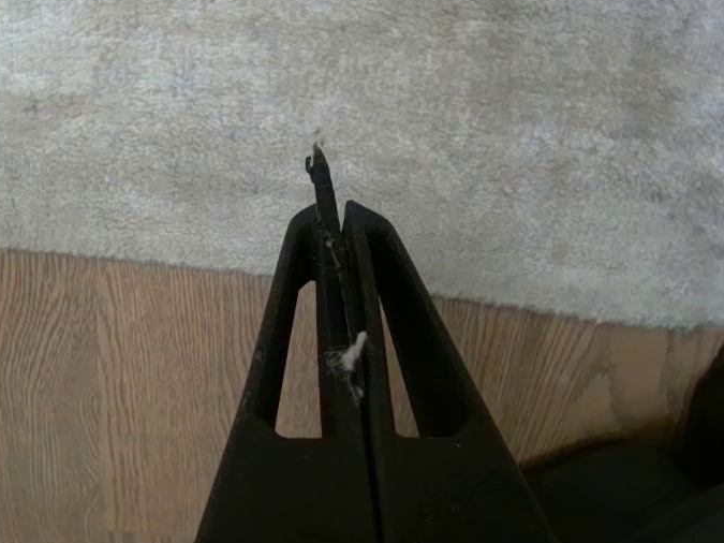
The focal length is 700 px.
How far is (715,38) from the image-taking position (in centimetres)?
45.1

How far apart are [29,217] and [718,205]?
47.0cm

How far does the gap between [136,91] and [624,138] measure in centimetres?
31.9

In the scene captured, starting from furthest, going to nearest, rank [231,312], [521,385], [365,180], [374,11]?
[521,385] → [231,312] → [365,180] → [374,11]

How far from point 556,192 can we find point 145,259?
0.289m

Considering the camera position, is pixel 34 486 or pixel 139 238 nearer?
pixel 139 238

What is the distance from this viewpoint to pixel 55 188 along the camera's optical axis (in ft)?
1.523

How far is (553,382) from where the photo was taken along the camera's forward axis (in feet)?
1.880

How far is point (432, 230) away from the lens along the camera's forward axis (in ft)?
1.625

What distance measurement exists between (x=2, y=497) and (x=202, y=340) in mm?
253

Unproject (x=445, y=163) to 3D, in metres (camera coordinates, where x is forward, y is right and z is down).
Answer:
(0.475, 0.054, -0.072)

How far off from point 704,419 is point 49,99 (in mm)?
531

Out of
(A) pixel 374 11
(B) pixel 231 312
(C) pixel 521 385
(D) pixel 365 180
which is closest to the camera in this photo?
(A) pixel 374 11

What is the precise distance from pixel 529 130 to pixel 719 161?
12.6 centimetres

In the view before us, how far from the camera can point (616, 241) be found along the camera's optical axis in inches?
19.68

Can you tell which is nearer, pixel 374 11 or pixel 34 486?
pixel 374 11

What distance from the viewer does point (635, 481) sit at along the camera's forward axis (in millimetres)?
533

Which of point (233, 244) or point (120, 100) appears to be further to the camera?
point (233, 244)

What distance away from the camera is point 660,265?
506mm

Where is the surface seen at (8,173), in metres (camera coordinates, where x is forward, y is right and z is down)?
(0.458, -0.244, -0.068)

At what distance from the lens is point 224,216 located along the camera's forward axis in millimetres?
481

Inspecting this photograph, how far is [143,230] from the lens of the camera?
482 mm

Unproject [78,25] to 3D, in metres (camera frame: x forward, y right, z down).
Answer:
(0.418, -0.177, -0.155)
